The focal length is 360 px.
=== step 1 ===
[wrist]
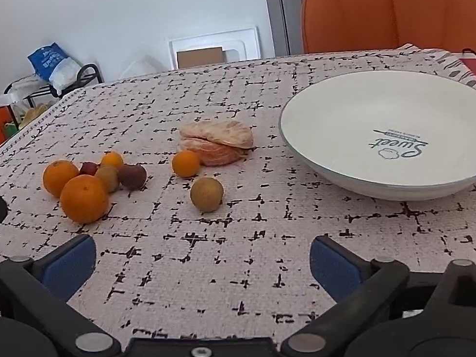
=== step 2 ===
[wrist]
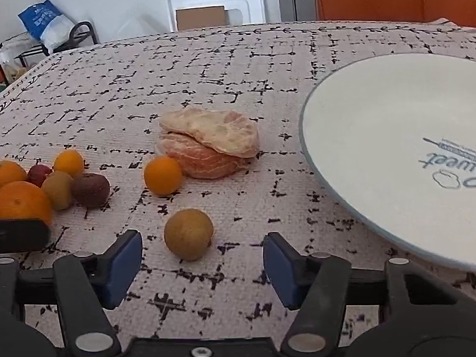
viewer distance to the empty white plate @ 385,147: 21.7 centimeters
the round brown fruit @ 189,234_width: 2.5 centimeters
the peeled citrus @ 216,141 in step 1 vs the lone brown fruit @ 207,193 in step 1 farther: the peeled citrus
